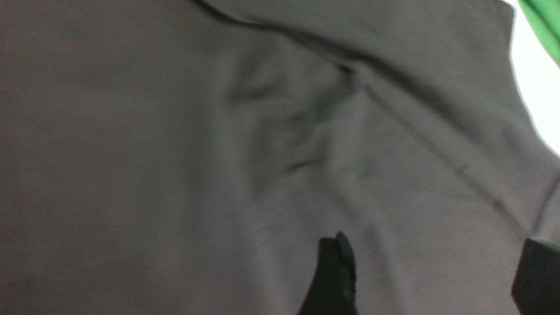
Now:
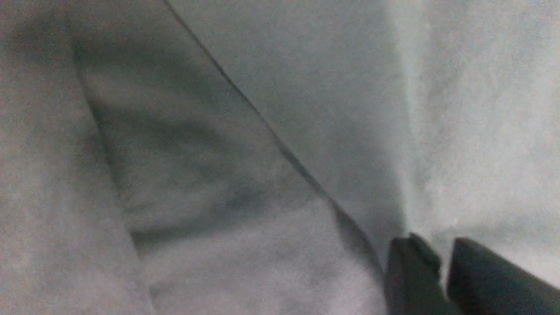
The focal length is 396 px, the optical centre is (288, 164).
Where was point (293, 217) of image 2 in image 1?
[345, 135]
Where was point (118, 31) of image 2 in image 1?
[250, 74]
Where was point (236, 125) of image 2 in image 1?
[307, 100]
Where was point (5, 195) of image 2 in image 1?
[227, 154]
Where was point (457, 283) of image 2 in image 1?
on the gripper
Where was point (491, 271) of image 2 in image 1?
on the gripper
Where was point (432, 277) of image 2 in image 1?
on the gripper
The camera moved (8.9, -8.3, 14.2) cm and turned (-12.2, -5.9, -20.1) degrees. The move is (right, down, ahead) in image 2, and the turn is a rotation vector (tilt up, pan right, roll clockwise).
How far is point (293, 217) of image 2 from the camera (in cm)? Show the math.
Same point in image 1: (345, 135)
Lens distortion: small
With the camera's turn undone = (345, 135) rotated by (12.2, 5.9, 20.1) degrees = (412, 78)
Shift in y = 78 - 217 = -139 px
Pixels from centre = 78 - 164 = -86 px
Depth = (focal length * move down - pixels from centre * move ahead) / shift = (396 * (-8.3) - (-86) * 14.2) / (-139) = (-3286.8 - (-1221.2)) / (-139) = -2065.6 / (-139) = 14.9 cm
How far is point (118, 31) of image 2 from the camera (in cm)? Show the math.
Same point in image 1: (250, 74)
Lens distortion: small
With the camera's turn undone = (250, 74) rotated by (12.2, 5.9, 20.1) degrees = (340, -20)
Shift in x = 340 - 118 = 222 px
Pixels from centre = 340 - 288 = 52 px
Depth = (focal length * move right - pixels from centre * move ahead) / shift = (396 * 8.9 - 52 * 14.2) / 222 = (3524.4 - 738.4) / 222 = 2786 / 222 = 12.5 cm
